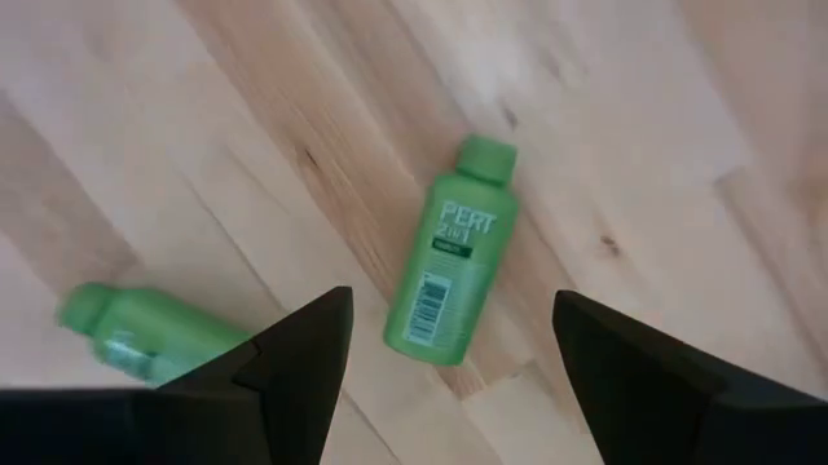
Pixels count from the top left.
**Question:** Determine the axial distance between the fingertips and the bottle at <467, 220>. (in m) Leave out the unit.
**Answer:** 0.064

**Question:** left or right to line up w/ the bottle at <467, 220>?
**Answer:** right

